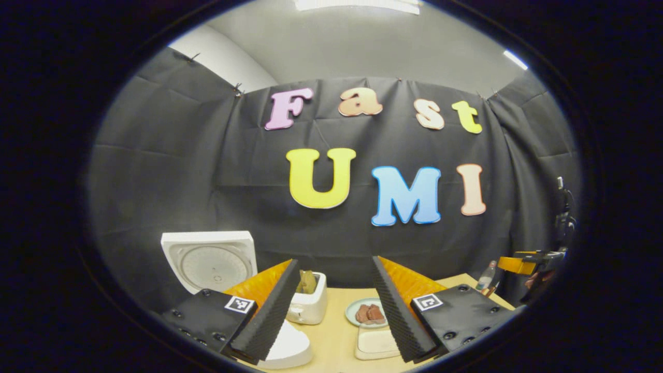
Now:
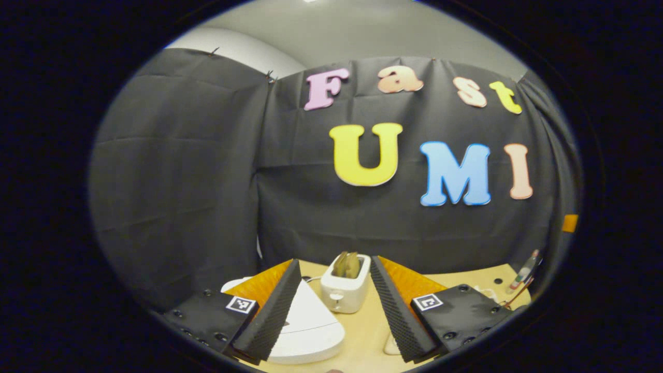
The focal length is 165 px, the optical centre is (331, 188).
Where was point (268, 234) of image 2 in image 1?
hidden
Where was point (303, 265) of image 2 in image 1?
hidden
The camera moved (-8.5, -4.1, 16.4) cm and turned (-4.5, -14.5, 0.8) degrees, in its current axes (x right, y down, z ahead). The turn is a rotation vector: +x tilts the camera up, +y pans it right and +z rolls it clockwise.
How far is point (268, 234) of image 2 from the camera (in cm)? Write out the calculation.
In image 1: hidden, so can't triangulate
Estimated depth ≈ 88.8 cm
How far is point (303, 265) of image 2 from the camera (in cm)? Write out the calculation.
In image 1: hidden, so can't triangulate
Estimated depth ≈ 75.6 cm
